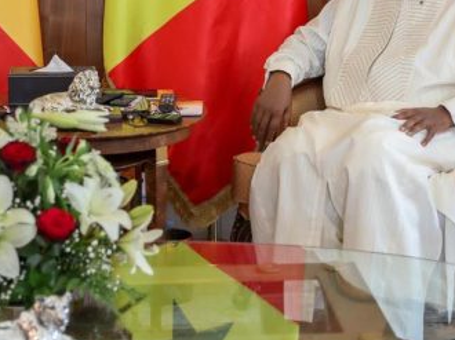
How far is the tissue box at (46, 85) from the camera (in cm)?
370.3
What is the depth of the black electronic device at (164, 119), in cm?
356.2
